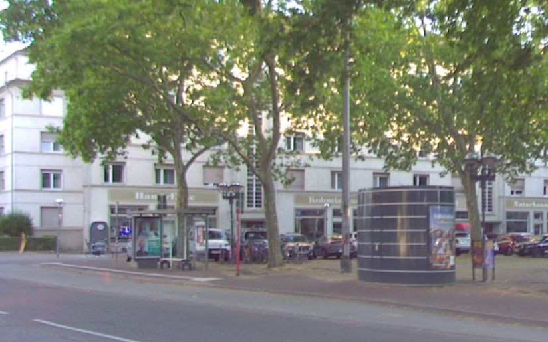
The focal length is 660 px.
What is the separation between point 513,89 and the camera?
2208 cm

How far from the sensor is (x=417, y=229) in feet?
58.0

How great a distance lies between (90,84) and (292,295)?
13.2 m

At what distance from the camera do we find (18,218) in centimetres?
5338

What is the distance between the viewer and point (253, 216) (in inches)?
2132

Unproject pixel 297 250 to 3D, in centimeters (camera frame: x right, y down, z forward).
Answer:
(130, 396, 3431)

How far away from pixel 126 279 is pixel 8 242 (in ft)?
89.9

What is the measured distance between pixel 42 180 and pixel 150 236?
32.1m

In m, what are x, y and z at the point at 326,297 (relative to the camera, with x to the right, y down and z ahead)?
(1.42, 3.32, 17.70)

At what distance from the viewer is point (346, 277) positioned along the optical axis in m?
23.2

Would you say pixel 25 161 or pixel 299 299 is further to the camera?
pixel 25 161

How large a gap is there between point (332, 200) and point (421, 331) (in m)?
44.5

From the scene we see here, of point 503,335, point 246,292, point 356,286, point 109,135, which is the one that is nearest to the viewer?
point 503,335

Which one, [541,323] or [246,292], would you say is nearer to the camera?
[541,323]

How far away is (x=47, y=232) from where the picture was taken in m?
59.2

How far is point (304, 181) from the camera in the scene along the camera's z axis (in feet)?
181

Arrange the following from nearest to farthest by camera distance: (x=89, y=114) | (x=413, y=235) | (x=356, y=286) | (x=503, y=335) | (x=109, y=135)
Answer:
(x=503, y=335)
(x=413, y=235)
(x=356, y=286)
(x=89, y=114)
(x=109, y=135)

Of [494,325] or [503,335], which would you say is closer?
[503,335]

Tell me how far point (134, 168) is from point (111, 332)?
40.9 m

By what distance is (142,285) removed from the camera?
2528 cm

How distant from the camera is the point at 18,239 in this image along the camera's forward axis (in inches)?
2014

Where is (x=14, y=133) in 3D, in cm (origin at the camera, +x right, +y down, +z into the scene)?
(-2036, -269, 5937)

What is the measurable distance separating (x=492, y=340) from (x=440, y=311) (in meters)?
3.73
